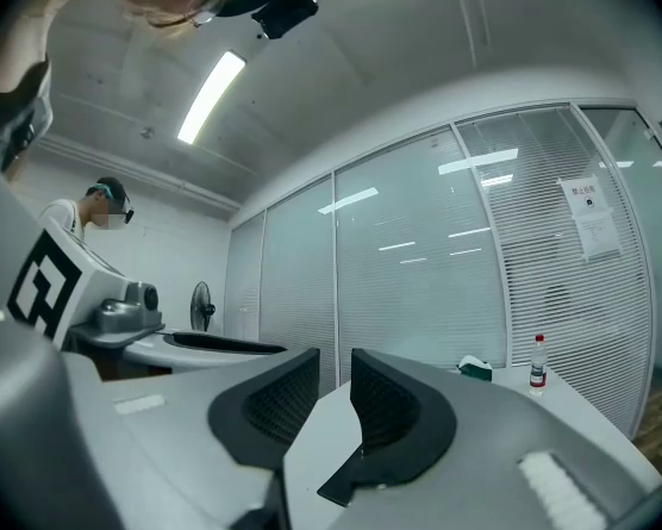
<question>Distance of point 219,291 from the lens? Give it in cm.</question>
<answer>265.2cm</answer>
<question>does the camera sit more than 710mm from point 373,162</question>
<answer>Yes</answer>
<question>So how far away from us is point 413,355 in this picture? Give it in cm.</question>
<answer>94.7cm</answer>
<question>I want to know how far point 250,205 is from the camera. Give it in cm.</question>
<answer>257.5cm</answer>
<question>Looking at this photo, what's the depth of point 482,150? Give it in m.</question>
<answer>0.829m</answer>
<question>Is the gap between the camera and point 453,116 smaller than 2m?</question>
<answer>Yes</answer>
